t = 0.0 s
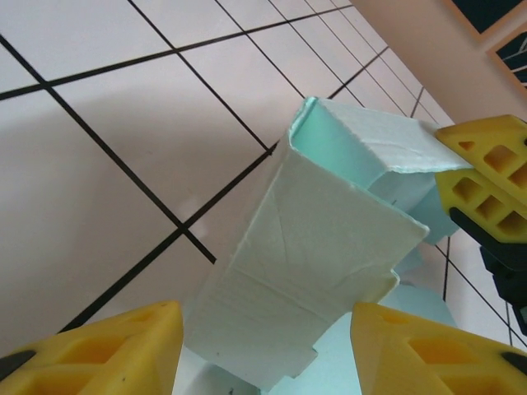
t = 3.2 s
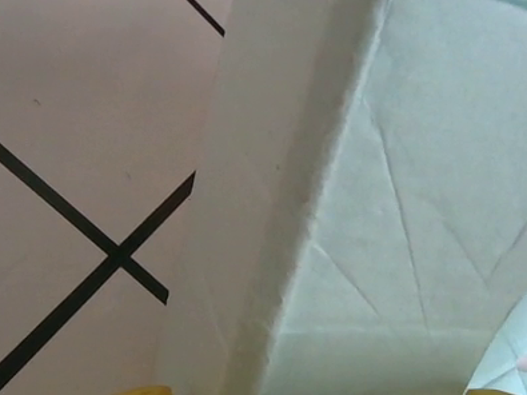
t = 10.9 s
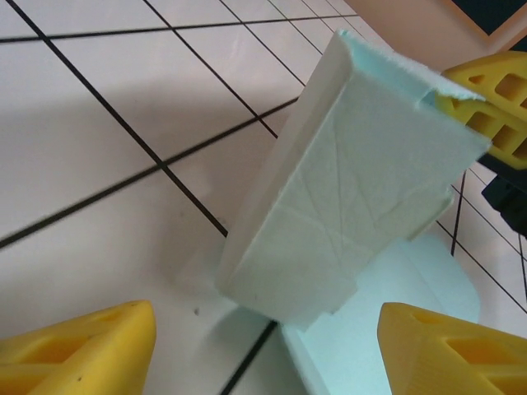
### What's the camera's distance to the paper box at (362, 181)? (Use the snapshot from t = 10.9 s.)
About 9.5 cm from the camera.

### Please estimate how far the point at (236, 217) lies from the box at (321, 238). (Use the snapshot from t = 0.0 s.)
They're about 11.1 cm apart.

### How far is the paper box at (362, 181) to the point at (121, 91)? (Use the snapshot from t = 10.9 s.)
Approximately 15.9 cm.

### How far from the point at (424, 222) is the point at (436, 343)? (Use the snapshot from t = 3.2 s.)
The distance is about 2.3 cm.

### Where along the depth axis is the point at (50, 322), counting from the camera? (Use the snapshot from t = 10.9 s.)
It's 11.4 cm away.

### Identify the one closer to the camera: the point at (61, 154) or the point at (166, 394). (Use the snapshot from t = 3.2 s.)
The point at (166, 394), it seems.

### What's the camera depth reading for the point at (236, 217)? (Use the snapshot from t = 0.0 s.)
Around 19.4 cm.

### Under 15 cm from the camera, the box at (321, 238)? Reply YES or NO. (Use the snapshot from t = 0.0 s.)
YES

